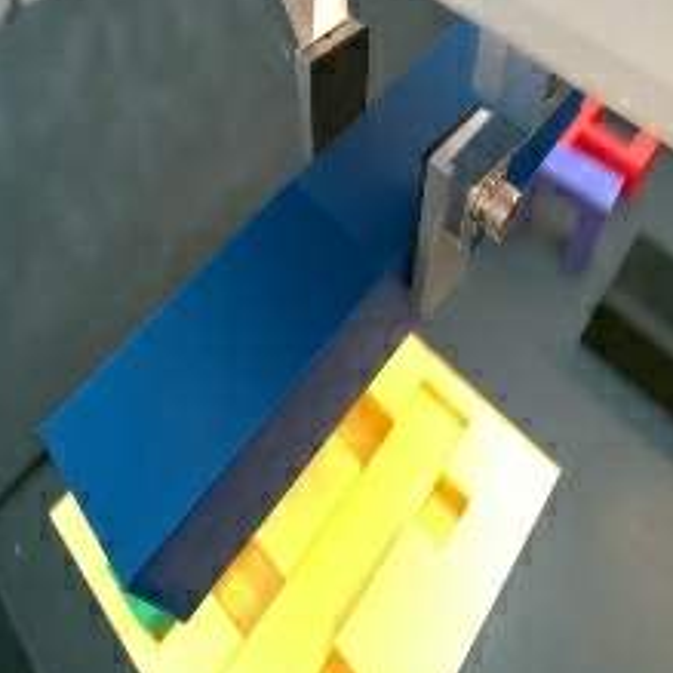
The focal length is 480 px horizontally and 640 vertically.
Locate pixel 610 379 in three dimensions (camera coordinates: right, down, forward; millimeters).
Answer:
(223, 26, 385)

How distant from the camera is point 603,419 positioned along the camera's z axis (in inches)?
14.61

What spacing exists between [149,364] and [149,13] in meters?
0.356

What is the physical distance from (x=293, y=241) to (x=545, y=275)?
35.4 cm

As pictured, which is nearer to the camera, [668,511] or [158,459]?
[158,459]

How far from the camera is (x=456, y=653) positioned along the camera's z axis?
0.264 m

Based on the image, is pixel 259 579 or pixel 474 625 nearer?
pixel 474 625

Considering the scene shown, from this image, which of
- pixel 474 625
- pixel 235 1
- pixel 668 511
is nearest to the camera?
pixel 474 625

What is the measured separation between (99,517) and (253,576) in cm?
21.7

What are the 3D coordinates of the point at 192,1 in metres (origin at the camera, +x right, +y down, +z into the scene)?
(-0.125, -0.218, 0.412)

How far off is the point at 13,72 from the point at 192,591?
354 millimetres

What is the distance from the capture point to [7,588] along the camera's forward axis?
34.4 centimetres

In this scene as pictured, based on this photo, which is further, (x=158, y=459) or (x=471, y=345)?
(x=471, y=345)

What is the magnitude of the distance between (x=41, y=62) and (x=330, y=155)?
0.318 meters

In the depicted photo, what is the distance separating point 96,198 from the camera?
385 mm

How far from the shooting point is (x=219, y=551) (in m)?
0.134

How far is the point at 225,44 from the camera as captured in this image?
0.430m

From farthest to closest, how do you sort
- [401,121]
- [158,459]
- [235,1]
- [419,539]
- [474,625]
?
1. [235,1]
2. [419,539]
3. [474,625]
4. [401,121]
5. [158,459]

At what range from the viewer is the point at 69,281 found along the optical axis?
1.242 feet

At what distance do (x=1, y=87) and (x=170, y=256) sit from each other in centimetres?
14.6

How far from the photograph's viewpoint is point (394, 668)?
263mm

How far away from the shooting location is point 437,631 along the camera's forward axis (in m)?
0.269

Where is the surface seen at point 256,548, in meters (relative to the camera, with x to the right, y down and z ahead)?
(-0.052, 0.103, 0.314)
